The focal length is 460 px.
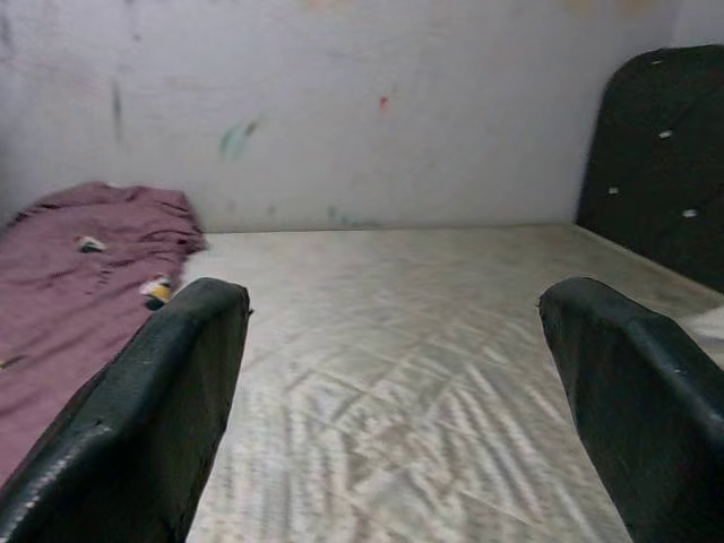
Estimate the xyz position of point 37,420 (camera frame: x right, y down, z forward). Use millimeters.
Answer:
(-423, 202, 596)

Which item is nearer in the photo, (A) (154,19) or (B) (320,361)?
(B) (320,361)

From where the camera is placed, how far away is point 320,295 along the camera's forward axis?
1000 millimetres

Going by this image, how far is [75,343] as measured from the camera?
0.76 metres

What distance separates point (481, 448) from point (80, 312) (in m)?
0.73

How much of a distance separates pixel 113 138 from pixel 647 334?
1401 mm

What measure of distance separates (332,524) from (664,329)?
0.51 meters

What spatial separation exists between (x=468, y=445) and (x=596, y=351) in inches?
22.95

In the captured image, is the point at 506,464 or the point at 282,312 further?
the point at 282,312

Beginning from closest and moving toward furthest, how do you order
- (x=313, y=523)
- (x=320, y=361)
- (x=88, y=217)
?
1. (x=313, y=523)
2. (x=320, y=361)
3. (x=88, y=217)

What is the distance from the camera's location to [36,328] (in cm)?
79.2

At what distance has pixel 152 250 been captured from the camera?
108.2cm

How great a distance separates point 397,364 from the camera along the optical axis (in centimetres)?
77.6

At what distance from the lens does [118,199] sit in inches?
47.87

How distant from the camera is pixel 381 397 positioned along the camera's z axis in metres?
0.69

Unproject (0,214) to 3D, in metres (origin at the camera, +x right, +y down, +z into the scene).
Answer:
(-0.976, -0.135, 1.234)

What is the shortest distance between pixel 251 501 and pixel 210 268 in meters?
0.69

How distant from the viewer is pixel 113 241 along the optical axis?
1.09 meters

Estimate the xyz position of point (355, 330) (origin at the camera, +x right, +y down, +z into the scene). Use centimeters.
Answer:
(-1.5, 12.5, 87.1)

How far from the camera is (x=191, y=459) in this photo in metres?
0.07

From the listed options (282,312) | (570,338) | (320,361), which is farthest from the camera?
(282,312)

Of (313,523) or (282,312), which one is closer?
(313,523)

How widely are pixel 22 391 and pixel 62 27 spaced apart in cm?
92.6
